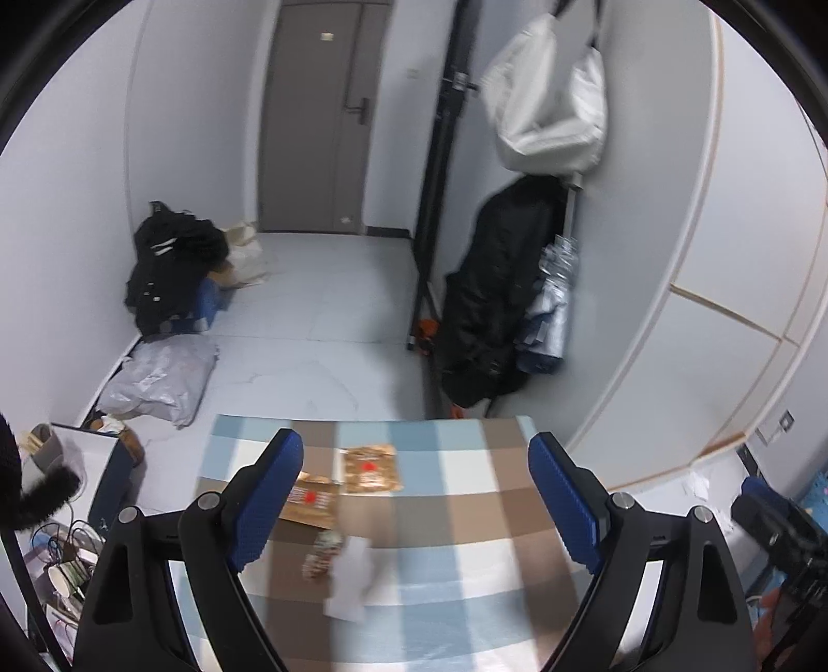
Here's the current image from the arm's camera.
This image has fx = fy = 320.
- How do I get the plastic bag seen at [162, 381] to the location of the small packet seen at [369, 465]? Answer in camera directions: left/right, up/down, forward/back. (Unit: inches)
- 27.3 inches to the right; 1.6 inches down; 15.1 inches back
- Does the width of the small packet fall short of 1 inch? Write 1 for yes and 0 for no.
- 0
